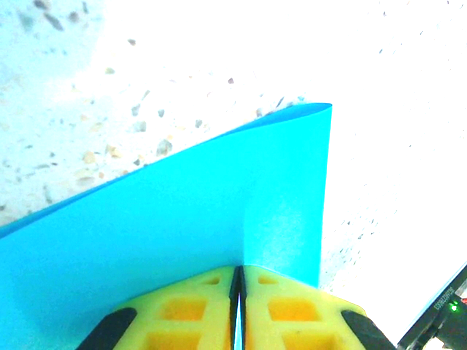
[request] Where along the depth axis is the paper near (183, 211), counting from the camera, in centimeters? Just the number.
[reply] 6.7
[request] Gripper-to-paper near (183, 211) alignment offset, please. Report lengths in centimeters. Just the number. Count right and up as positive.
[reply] (-1.3, 3.5)
